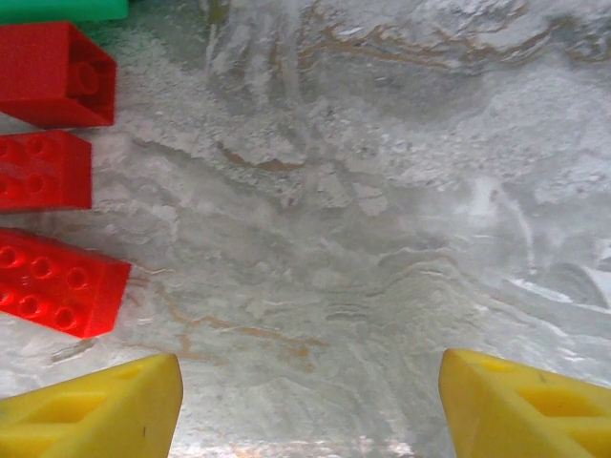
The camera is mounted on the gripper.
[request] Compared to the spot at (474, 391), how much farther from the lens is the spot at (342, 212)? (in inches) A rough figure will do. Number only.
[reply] 3
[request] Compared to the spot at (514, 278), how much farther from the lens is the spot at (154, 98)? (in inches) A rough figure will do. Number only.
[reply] 1
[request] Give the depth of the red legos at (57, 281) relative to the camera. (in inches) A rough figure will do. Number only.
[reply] 6
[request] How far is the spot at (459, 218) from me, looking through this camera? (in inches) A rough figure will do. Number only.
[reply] 6
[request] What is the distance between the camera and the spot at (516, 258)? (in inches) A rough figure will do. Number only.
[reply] 6
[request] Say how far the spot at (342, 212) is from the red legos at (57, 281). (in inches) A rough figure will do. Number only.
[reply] 5
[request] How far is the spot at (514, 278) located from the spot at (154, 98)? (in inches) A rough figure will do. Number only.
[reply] 7
